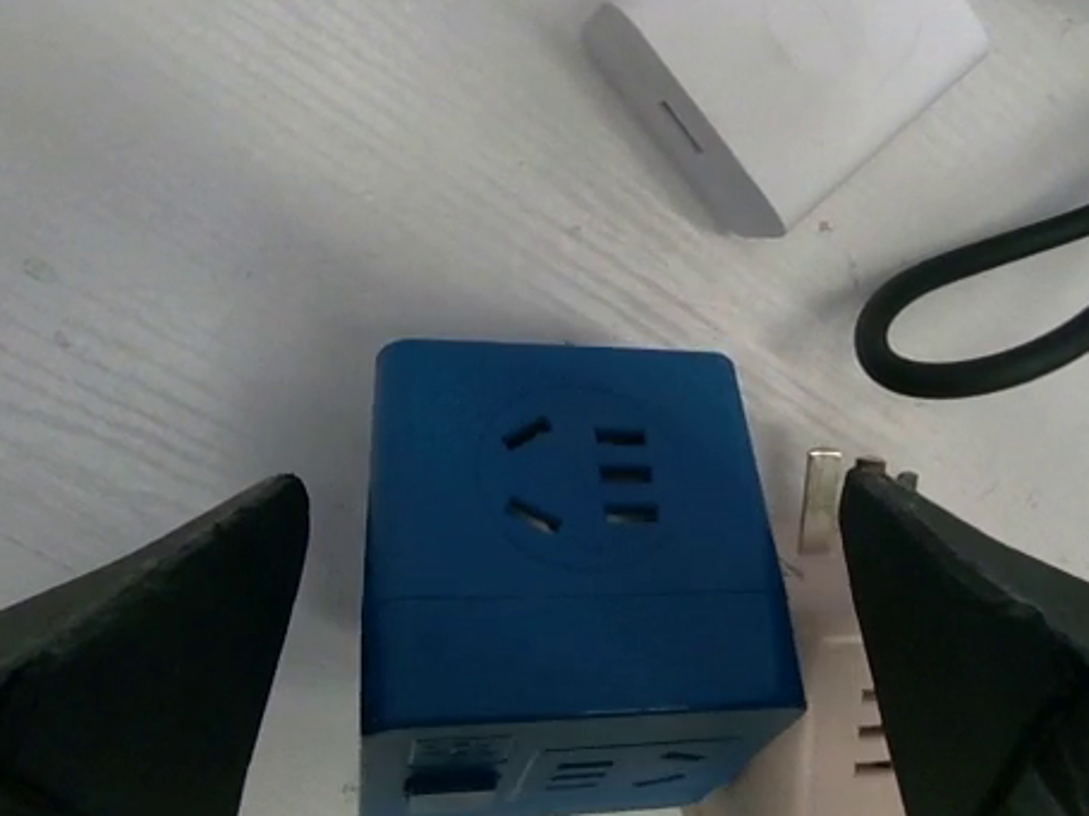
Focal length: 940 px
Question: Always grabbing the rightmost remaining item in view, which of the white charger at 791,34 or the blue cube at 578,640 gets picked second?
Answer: the blue cube

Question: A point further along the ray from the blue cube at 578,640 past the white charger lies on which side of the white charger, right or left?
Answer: right

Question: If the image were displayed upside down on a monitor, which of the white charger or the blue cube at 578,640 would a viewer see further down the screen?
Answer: the white charger

